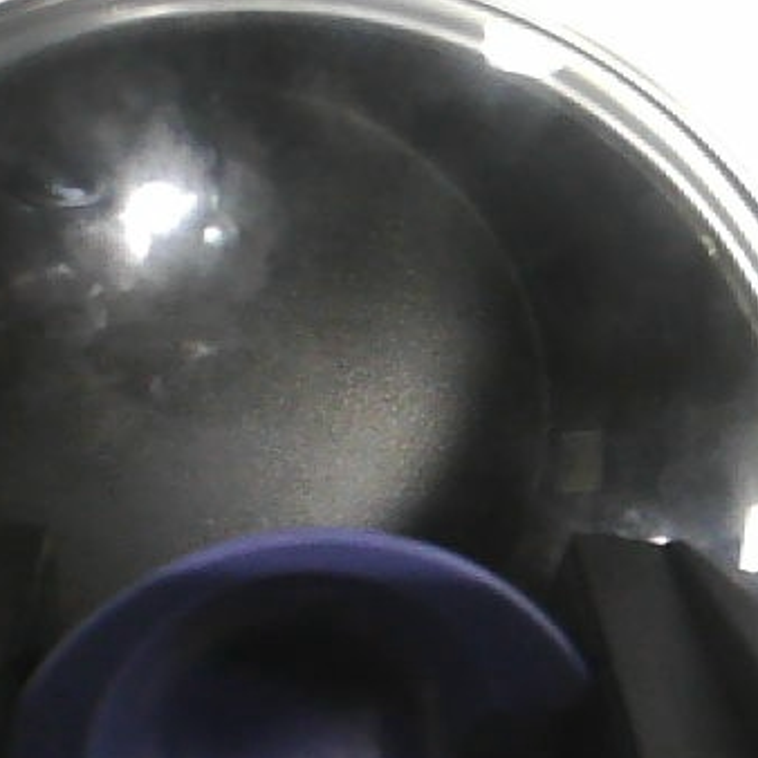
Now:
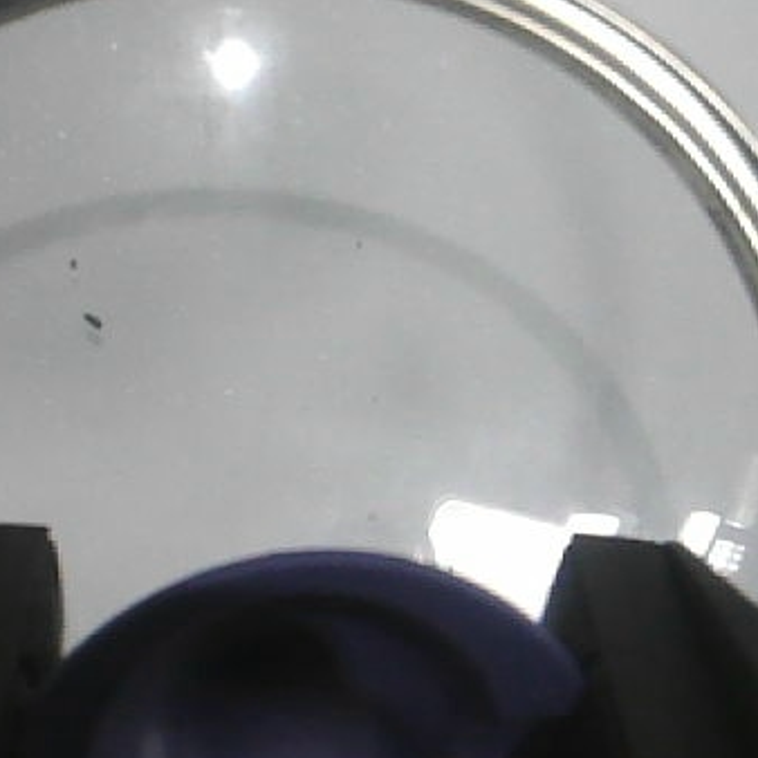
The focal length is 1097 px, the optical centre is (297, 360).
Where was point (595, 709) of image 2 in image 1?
on the gripper
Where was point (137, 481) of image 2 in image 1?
out of view
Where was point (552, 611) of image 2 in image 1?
on the gripper
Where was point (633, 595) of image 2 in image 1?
on the gripper
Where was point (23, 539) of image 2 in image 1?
on the gripper
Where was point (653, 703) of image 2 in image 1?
on the gripper
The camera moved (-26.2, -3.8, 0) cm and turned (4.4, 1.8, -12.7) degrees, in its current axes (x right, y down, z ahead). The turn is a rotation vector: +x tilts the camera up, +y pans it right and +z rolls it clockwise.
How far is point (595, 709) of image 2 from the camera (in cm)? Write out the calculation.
Same point in image 1: it moves with the camera, so can't triangulate
Depth by eye ≈ 9.2 cm
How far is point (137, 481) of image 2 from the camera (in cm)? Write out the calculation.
Same point in image 1: out of view, so can't triangulate
Depth by eye ≈ 19.5 cm
